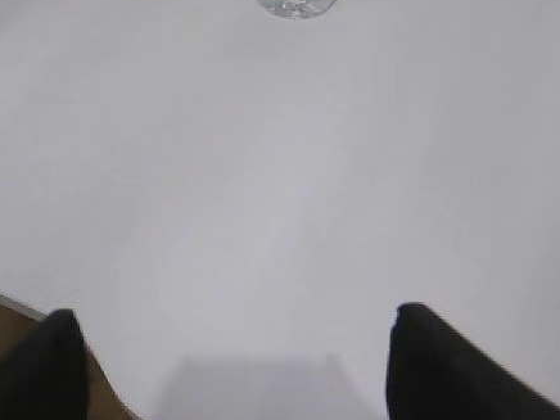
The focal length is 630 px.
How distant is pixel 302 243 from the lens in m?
0.318

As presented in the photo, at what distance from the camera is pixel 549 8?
41.7 centimetres

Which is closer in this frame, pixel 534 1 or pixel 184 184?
pixel 184 184

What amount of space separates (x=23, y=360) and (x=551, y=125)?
13.33 inches

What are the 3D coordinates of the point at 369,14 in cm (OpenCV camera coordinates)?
(5.6, -12.4, 40.9)

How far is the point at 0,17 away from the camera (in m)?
0.401

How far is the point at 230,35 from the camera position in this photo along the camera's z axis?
39.6 cm

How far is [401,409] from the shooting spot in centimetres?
11.3

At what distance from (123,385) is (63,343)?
0.607 feet

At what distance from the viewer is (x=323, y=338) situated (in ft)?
0.957

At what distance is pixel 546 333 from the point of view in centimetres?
29.8

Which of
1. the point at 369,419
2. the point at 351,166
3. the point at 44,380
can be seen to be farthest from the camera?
the point at 351,166

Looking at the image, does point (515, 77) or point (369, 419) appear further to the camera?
point (515, 77)

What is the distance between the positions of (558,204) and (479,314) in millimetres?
80

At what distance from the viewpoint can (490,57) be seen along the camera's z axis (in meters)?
0.392

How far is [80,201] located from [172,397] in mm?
117

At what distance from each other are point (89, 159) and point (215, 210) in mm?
77

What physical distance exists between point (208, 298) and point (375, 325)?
8.0 centimetres

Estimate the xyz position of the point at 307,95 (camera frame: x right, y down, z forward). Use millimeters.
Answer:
(16, -67, 371)

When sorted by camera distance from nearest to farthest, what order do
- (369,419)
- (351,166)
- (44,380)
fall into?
(44,380), (369,419), (351,166)

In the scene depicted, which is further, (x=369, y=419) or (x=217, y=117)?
(x=217, y=117)

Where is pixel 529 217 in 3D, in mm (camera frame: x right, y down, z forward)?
(127, 4, 331)

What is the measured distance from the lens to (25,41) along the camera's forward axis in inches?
15.33
